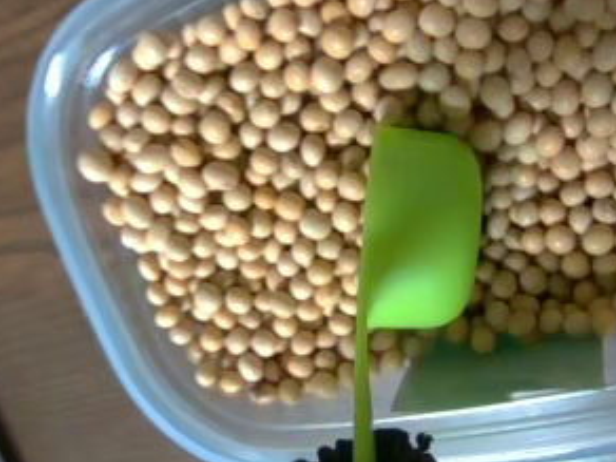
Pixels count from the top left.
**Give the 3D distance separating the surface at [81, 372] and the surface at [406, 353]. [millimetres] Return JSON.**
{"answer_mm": 165}

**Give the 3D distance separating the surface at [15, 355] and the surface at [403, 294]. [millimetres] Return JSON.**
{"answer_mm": 217}

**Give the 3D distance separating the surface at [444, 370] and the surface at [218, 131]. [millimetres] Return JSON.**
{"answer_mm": 77}

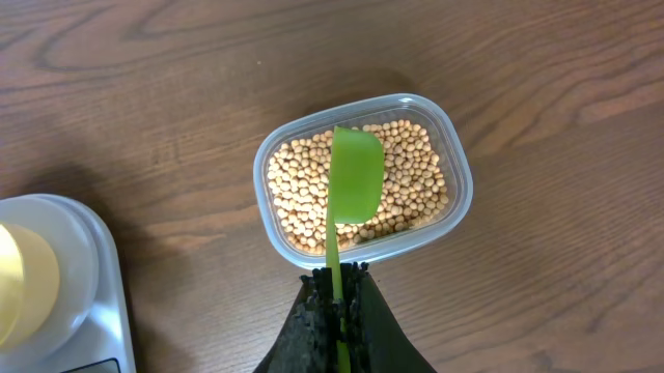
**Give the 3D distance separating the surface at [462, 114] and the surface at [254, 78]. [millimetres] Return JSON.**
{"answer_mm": 218}

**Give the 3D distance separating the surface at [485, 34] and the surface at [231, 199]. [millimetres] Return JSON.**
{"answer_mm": 317}

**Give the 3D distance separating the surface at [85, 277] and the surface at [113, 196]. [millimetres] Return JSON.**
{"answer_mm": 84}

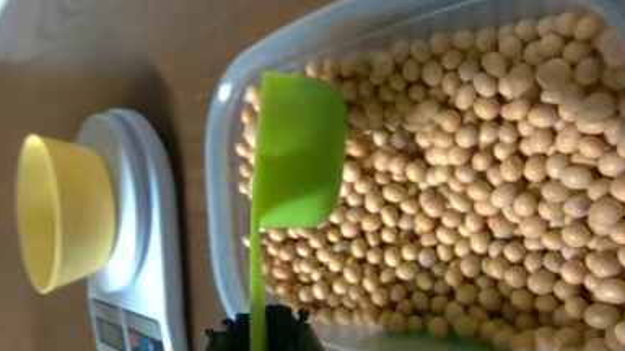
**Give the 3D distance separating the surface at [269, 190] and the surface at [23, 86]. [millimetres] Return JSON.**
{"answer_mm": 709}

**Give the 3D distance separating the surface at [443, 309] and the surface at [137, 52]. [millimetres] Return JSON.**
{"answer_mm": 349}

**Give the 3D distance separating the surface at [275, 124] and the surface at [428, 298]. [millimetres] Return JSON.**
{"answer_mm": 83}

